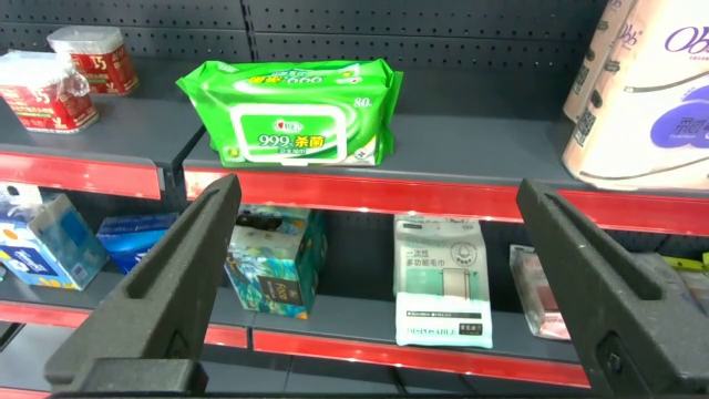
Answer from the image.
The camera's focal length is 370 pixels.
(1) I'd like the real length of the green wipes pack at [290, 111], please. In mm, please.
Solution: 195 mm
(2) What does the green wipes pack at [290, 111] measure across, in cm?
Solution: 10.6 cm
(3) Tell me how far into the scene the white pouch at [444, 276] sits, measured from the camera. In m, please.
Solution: 0.678 m
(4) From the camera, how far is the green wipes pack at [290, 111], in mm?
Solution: 347 mm
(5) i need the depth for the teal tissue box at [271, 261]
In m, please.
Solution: 0.568 m
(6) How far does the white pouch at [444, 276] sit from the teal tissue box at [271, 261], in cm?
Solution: 31.8 cm
